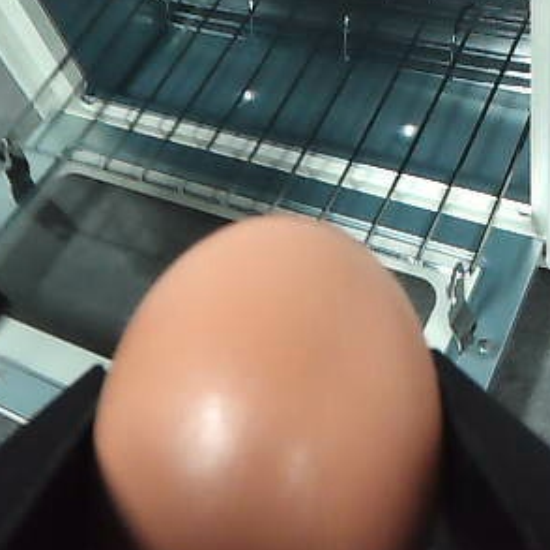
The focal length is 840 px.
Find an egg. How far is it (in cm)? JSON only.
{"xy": [270, 421], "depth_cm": 8.5}
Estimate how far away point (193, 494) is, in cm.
8.4
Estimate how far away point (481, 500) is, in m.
0.087
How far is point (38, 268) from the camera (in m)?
0.481
